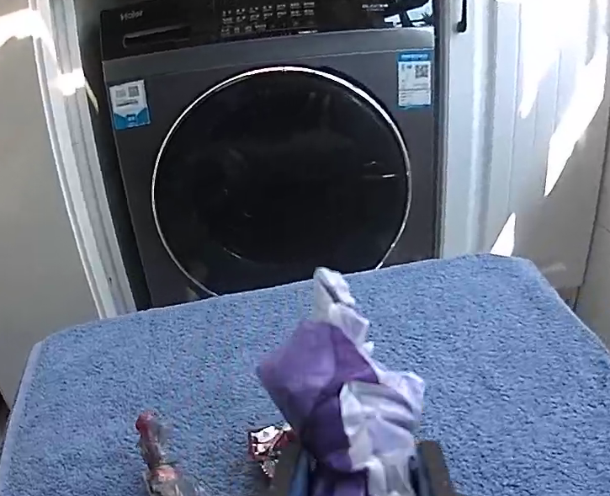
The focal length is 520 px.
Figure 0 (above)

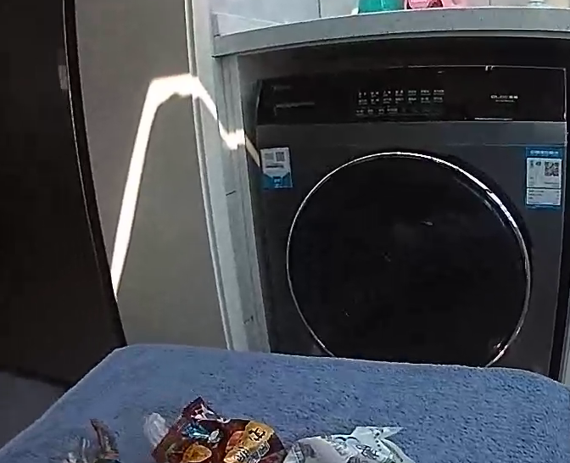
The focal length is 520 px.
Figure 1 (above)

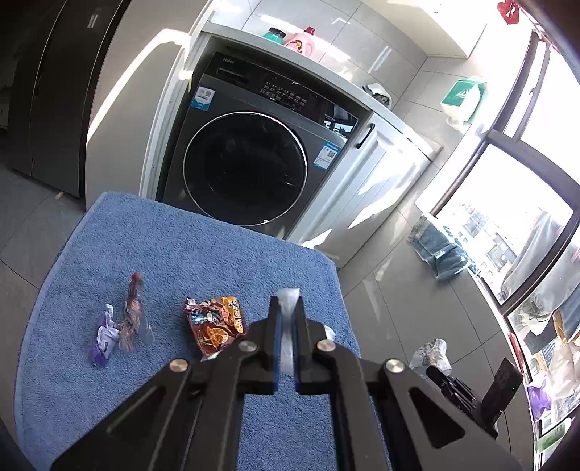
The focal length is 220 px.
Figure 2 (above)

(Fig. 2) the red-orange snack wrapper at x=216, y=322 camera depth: 284 millimetres
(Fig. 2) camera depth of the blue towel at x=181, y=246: 383 millimetres
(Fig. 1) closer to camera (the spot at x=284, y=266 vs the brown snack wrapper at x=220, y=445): the brown snack wrapper at x=220, y=445
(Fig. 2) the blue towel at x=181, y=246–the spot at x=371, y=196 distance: 864 millimetres
